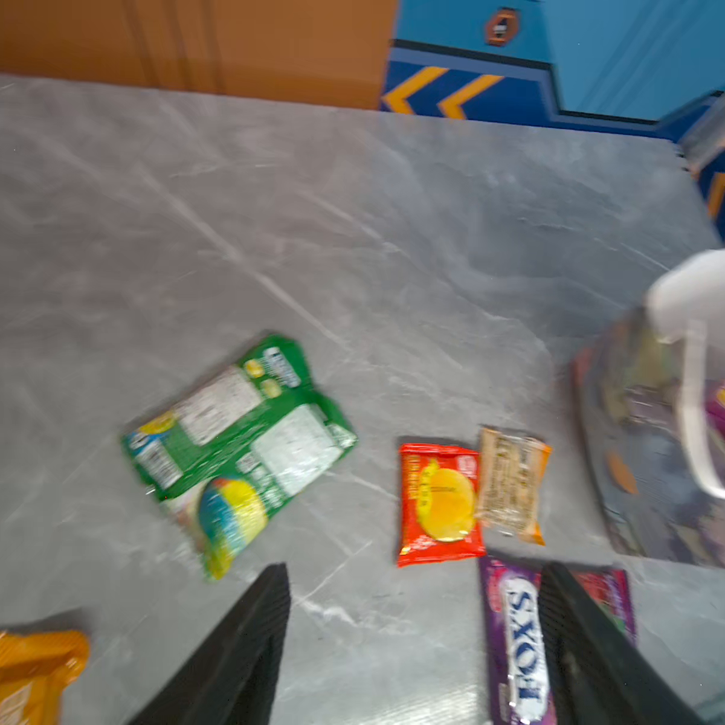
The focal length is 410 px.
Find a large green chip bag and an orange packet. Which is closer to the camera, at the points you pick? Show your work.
Large green chip bag: pixel (254, 434), depth ≈ 35.1 cm
Orange packet: pixel (25, 670), depth ≈ 27.9 cm
Compare the depths: 27.9 < 35.1
Answer: orange packet
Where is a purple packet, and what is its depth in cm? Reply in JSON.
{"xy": [512, 577], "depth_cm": 37.1}
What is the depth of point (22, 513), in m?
0.316
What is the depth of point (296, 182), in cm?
48.0
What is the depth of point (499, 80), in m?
0.571
